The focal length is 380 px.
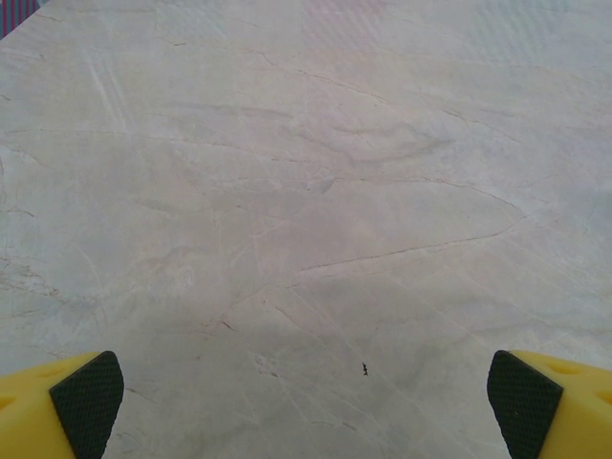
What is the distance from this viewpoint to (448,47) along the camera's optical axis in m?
0.288

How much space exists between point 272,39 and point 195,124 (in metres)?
0.113

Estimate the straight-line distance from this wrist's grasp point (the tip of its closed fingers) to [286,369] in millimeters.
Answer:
53

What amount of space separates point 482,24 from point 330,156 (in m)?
0.213

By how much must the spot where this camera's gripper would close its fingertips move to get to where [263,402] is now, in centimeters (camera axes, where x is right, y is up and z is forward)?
(-1.4, -2.7, 4.2)

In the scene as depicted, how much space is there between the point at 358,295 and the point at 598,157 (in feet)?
0.574

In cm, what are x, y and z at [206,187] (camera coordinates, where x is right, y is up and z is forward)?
(-4.9, 2.2, 19.6)

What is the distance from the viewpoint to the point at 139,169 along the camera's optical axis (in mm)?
202

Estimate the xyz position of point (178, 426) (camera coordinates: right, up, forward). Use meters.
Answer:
(-0.043, -0.068, 0.130)

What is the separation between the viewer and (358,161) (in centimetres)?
21.0

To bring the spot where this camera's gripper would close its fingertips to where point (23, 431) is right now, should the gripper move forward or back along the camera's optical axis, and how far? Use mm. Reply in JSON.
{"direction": "back", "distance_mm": 30}

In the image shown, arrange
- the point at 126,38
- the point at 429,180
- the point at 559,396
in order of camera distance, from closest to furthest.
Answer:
the point at 559,396 → the point at 429,180 → the point at 126,38

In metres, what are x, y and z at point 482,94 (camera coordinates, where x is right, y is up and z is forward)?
(0.123, 0.092, 0.252)

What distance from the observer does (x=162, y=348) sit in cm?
14.6

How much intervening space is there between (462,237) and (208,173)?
5.25 inches

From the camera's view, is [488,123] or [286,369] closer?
[286,369]

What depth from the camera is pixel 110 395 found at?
8.9 centimetres

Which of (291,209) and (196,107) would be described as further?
(196,107)

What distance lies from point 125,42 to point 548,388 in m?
0.326

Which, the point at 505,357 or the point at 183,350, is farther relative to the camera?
the point at 183,350

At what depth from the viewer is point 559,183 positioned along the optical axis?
0.204 m

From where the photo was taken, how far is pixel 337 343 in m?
0.149

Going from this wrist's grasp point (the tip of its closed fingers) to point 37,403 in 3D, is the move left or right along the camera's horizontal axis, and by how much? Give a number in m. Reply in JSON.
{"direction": "left", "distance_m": 0.047}

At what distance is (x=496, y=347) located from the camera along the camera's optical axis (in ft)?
0.489

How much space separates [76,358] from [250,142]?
0.156 metres

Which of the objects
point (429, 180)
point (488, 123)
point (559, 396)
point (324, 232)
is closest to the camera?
point (559, 396)

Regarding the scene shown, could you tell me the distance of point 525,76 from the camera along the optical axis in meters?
0.266
